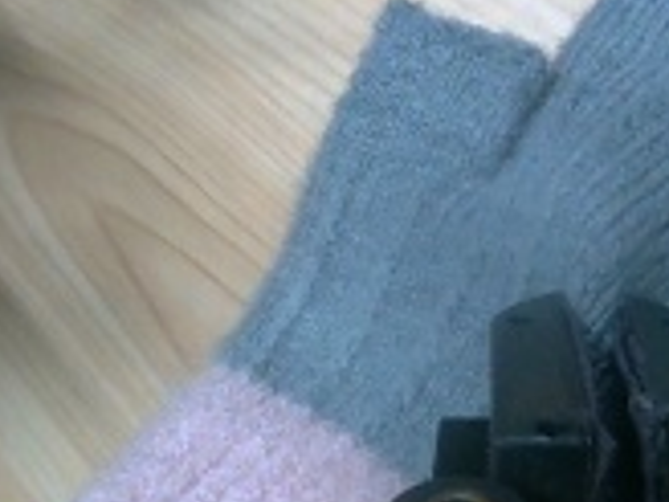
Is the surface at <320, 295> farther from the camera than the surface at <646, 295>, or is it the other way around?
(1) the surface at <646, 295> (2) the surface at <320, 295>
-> (2) the surface at <320, 295>
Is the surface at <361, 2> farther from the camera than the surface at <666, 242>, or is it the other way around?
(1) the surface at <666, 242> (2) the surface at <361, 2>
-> (2) the surface at <361, 2>
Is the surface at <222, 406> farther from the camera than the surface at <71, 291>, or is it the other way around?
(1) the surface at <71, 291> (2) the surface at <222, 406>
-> (1) the surface at <71, 291>
